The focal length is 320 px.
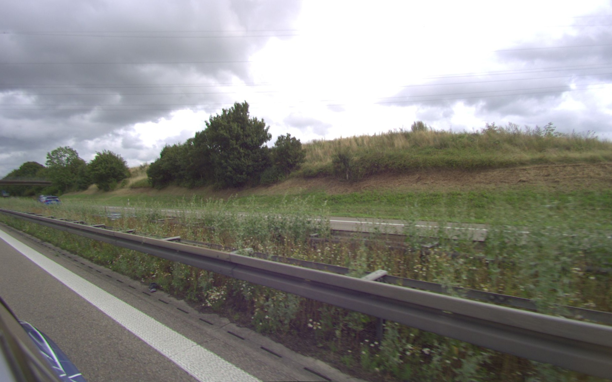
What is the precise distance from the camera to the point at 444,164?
68.8ft

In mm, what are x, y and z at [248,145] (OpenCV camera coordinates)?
(-5333, -4311, 31926)

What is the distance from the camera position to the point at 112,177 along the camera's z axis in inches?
2468

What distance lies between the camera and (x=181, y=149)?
4244cm

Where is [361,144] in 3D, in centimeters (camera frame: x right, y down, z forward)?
(622, -454, 3261)

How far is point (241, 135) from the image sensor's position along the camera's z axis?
1278 inches

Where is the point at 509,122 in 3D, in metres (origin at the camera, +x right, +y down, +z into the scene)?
(14.73, -4.65, 22.44)

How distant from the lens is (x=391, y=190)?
2145 centimetres

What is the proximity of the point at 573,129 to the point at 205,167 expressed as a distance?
34131 millimetres

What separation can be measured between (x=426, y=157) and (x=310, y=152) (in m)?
16.4

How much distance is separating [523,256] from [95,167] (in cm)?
7211

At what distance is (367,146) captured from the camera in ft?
102

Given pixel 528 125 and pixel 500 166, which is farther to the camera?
pixel 528 125

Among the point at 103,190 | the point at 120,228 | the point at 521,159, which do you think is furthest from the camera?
the point at 103,190

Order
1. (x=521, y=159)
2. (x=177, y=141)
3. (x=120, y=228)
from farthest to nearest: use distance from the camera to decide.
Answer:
(x=177, y=141) > (x=521, y=159) > (x=120, y=228)

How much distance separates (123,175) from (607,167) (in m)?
69.7

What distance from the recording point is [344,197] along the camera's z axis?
23.1 meters

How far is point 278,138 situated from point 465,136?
53.6 ft

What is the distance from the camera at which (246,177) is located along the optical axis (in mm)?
31776

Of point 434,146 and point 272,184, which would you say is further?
point 272,184

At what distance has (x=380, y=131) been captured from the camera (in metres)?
32.8

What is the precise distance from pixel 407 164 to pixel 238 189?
18034 mm

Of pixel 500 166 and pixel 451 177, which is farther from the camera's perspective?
pixel 451 177
